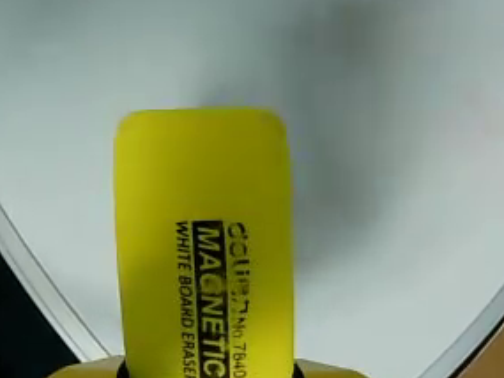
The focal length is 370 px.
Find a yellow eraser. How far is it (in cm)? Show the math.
Location: (204, 175)
Opposite edges: (120, 291), (292, 287)
Span in pixels = √((292 - 120)² + (291 - 287)²) = 172 px
Actual span ≈ 4.3 cm
Depth = focal length · actual span / span in pixels = 370 · 4.3 / 172 = 9.2 cm
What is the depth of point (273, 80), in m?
0.195
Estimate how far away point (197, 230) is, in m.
0.091
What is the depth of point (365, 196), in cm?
18.9
